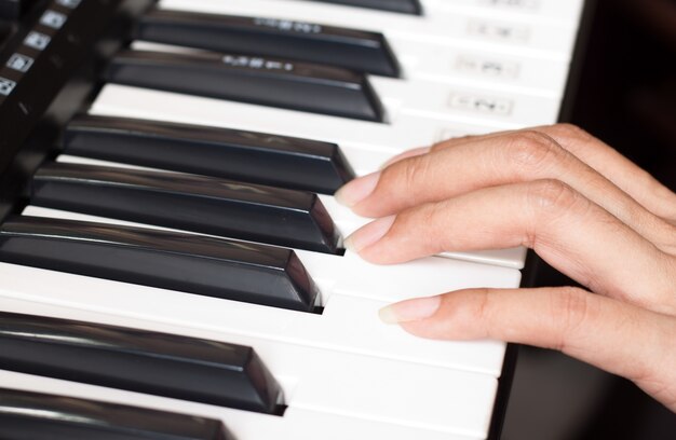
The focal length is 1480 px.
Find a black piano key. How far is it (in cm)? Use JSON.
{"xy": [190, 204], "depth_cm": 40.9}
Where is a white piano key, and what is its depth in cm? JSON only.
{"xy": [276, 324], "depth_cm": 38.3}
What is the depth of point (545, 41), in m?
0.47
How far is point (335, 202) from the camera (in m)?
0.42
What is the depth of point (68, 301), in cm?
39.0
